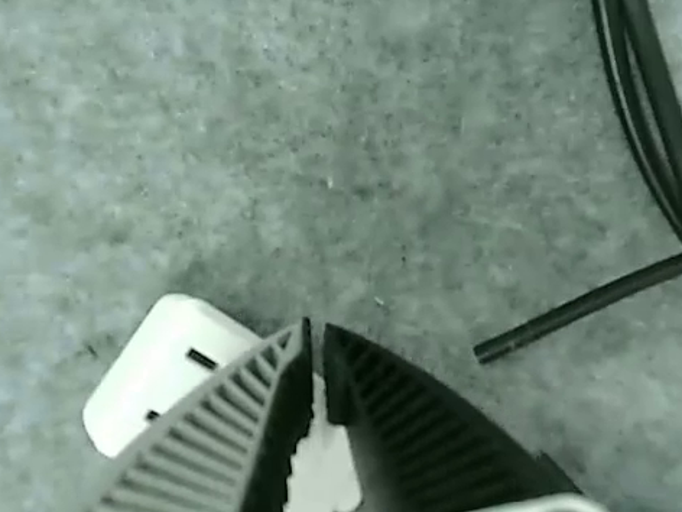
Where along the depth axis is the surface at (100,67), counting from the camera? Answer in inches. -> Close to 5.1in.
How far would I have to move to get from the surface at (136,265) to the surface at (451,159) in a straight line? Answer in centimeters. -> Just about 6.9cm.
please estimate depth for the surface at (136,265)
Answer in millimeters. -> 137mm, roughly.
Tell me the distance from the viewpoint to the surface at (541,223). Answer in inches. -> That's 5.6in.
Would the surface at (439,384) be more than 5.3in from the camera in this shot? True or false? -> False
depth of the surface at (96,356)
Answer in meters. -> I'd say 0.140m.
